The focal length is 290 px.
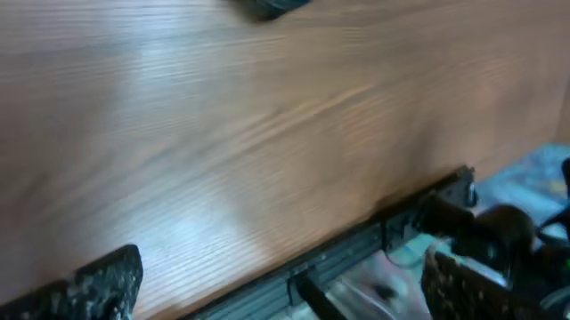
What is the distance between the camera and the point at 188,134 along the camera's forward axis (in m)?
0.28

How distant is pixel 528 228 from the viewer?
36.4 cm

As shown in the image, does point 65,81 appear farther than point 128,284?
Yes

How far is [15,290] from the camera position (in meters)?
0.24

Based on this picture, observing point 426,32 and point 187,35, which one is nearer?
point 187,35

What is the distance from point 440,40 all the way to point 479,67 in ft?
0.41

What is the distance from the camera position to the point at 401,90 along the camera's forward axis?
1.355 ft

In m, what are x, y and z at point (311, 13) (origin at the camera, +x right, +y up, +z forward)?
(0.027, 0.160, 0.312)

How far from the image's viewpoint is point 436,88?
0.45 m

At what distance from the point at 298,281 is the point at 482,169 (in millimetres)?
466

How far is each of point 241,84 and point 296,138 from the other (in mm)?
92

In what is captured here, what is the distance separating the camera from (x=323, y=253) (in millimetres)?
400

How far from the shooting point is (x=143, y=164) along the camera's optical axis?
0.883ft

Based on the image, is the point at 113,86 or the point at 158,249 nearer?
the point at 113,86

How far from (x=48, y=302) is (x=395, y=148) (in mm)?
442

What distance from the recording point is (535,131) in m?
0.67

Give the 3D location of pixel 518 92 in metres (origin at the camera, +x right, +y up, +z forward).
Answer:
(0.475, 0.139, 0.585)
